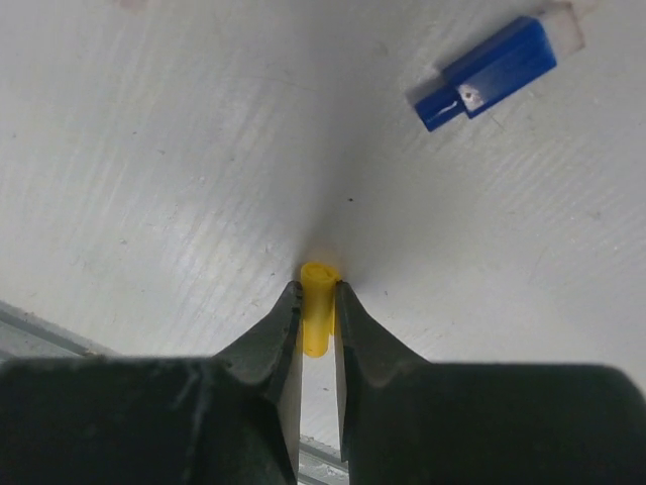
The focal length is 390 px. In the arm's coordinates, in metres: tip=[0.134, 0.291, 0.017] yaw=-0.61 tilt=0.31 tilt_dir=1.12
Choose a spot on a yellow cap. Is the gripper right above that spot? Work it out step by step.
Yellow cap: pixel (319, 278)
Going straight down, the gripper lands at: (320, 291)
Gap right in the picture: about 0.000 m
Gap up in the picture: about 0.010 m
Picture right, in the arm's axes = (cos(yaw), sin(yaw)) = (cos(-0.61), sin(-0.61)) = (0.820, -0.573)
Picture up, in the arm's axes = (-sin(yaw), cos(yaw)) = (0.573, 0.820)
Move = gap right * picture right + gap up * picture up = 0.000 * (0.820, -0.573) + 0.010 * (0.573, 0.820) = (0.006, 0.008) m
New position = tip + move = (0.134, 0.291) + (0.006, 0.008) = (0.140, 0.299) m
Distance to move = sqrt(0.006^2 + 0.008^2) = 0.010 m
Lined up (within 0.02 m)? 0.010 < 0.02, so yes
